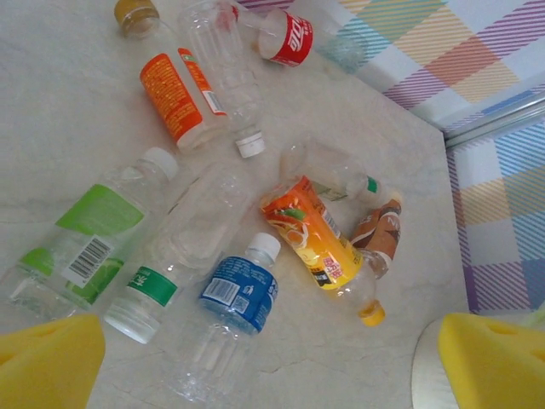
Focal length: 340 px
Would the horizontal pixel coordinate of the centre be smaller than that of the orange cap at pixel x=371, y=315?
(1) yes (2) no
(1)
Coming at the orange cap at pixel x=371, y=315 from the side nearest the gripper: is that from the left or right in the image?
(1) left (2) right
(1)
